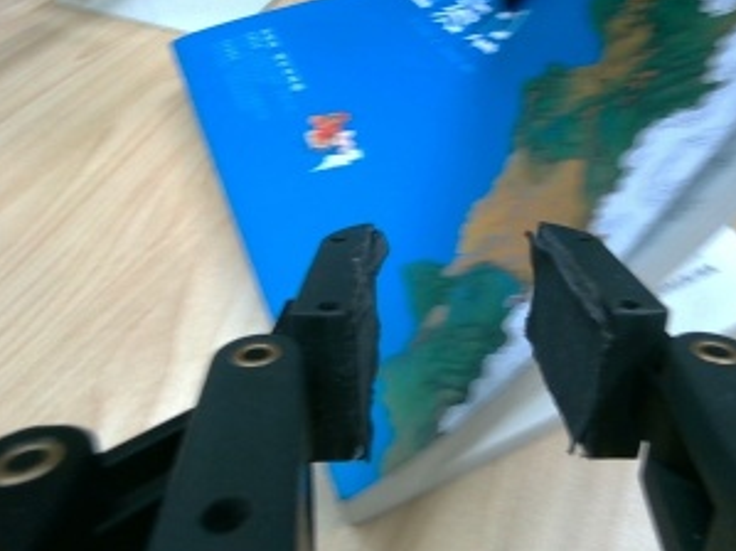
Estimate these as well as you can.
1. Work out which of the spot at pixel column 717, row 377 and the spot at pixel column 446, row 134 is closer to the camera.
a: the spot at pixel column 446, row 134 b: the spot at pixel column 717, row 377
b
2. Work out which of the spot at pixel column 82, row 168 and the spot at pixel column 8, row 38 is closer to the camera.
a: the spot at pixel column 82, row 168 b: the spot at pixel column 8, row 38
a
3. Work out which of the spot at pixel column 720, row 377 and the spot at pixel column 387, row 161 is closer to the camera.
a: the spot at pixel column 720, row 377 b: the spot at pixel column 387, row 161
a
4. In this picture, how far from the camera is the spot at pixel column 722, row 274?
a: 19.7 cm b: 76.8 cm c: 38.9 cm
a
5. Estimate, in the real 3D scene, the distance from the spot at pixel column 720, row 377 to the spot at pixel column 82, row 168.
a: 48.5 cm b: 15.6 cm c: 85.6 cm d: 27.5 cm
d
